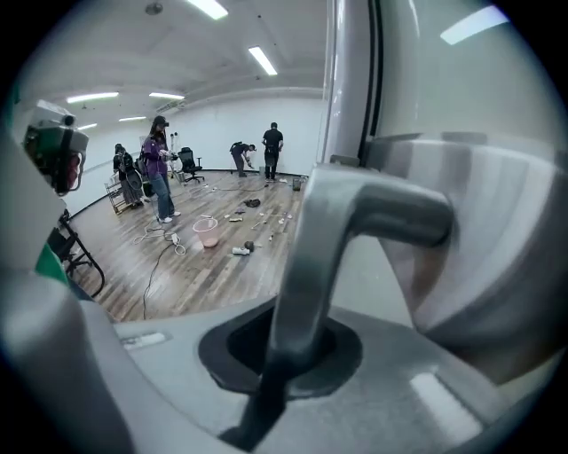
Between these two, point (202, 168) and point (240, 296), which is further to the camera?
point (202, 168)

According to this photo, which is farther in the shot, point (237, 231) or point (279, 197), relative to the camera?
point (279, 197)

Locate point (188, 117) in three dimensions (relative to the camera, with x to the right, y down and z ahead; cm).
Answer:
(-342.3, -393.7, 331.9)

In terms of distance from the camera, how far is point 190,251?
4.189 ft

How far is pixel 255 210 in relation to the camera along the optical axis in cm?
212.1

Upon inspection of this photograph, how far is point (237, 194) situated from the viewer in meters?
2.66

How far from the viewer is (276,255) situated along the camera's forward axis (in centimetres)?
131.7

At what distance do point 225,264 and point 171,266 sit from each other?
589 millimetres

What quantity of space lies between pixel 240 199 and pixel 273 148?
65.50 inches

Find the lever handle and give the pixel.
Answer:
[305,258]

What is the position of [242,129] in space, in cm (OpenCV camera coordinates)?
(-132.2, -305.8, 351.0)

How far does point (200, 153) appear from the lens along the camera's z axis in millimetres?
3994

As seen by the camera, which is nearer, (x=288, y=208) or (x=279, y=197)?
(x=288, y=208)

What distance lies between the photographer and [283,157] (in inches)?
151.43

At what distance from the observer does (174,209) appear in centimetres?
190.4

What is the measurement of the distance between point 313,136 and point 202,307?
435.6 cm

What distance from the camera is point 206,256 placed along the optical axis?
4.075 ft

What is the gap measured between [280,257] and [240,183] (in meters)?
2.67
